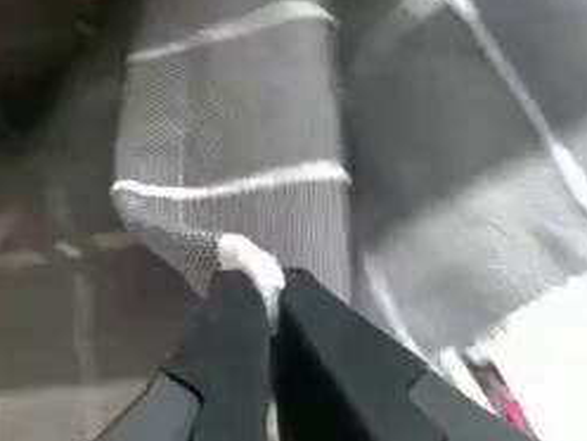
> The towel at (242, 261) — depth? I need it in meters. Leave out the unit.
0.11
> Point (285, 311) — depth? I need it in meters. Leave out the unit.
0.09
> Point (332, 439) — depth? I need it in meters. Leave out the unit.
0.07
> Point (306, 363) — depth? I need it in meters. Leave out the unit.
0.08
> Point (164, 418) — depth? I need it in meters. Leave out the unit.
0.06
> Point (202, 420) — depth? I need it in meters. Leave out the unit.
0.06
